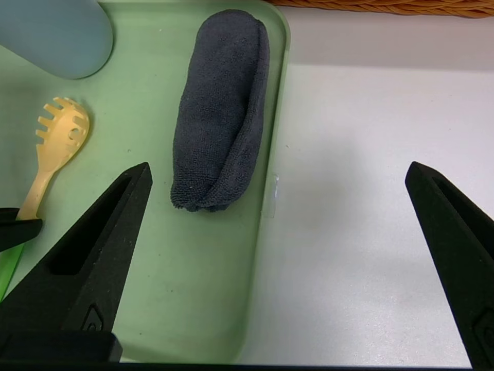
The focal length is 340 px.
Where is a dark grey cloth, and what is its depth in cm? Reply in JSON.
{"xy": [217, 140], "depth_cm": 19.6}
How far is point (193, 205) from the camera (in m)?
0.202
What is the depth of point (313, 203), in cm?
23.1
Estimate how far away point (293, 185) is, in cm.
23.5
